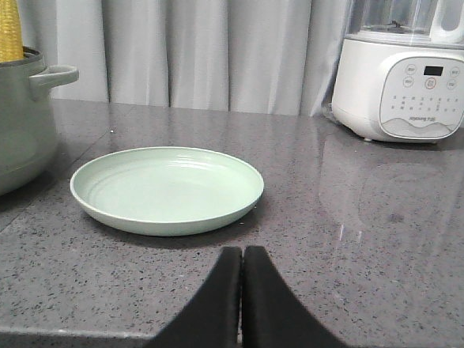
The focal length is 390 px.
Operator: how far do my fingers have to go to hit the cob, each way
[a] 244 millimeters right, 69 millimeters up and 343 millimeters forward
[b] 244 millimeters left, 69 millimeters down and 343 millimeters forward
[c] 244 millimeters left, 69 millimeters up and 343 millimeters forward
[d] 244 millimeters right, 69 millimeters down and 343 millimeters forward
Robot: c
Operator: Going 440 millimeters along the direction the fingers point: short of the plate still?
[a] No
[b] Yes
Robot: a
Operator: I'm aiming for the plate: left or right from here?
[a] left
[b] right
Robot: a
